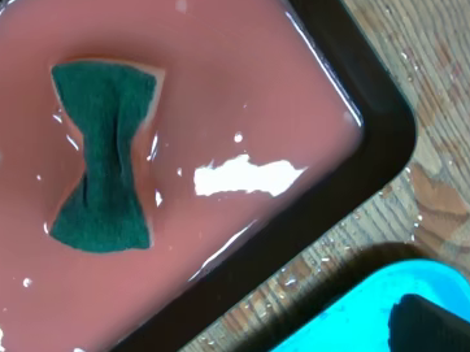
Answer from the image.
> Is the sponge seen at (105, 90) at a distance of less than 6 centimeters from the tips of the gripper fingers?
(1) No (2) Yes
(1) No
